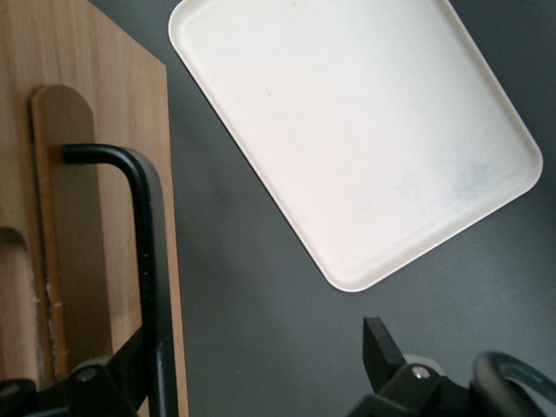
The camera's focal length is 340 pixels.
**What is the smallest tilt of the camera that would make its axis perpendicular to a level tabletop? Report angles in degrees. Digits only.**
8

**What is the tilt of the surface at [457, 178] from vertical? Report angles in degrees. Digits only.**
90

